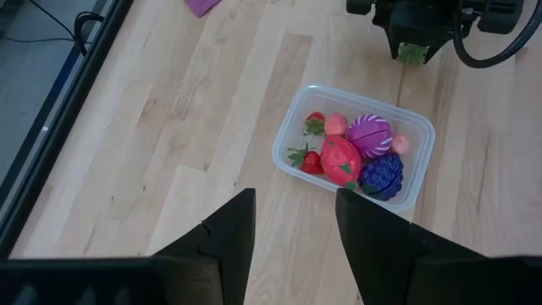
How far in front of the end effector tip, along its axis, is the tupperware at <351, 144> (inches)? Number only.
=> 8.6
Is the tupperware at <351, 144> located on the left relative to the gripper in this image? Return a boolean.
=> false
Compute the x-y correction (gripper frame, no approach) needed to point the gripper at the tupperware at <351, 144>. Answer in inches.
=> right by 3.3; down by 1.8
